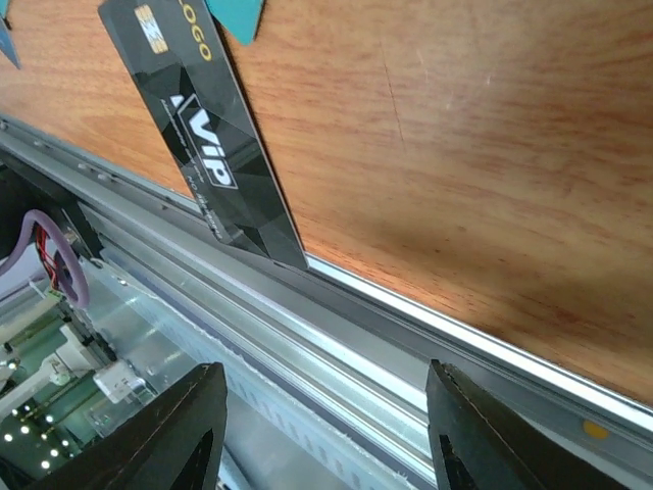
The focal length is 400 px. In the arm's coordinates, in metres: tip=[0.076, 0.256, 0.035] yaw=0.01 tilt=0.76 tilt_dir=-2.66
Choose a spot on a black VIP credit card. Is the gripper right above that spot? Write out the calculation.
Black VIP credit card: at (166, 40)
Where the gripper would land: (391, 312)
Gap right in the picture ≈ -0.074 m
Gap up in the picture ≈ 0.057 m
Picture right, in the arm's axes = (cos(yaw), sin(yaw)) = (cos(0.01), sin(0.01)) = (1.000, 0.010)
Picture up, in the arm's axes = (-sin(yaw), cos(yaw)) = (-0.010, 1.000)
Move = gap right × picture right + gap up × picture up = -0.074 × (1.000, 0.010) + 0.057 × (-0.010, 1.000) = (-0.075, 0.056) m
Goal = tip + move = (0.076, 0.256) + (-0.075, 0.056) = (0.001, 0.312) m
Length of the move = √((-0.075)² + 0.056²) = 0.094 m
Lined up (within 0.02 m)? 0.094 ≥ 0.02, so no
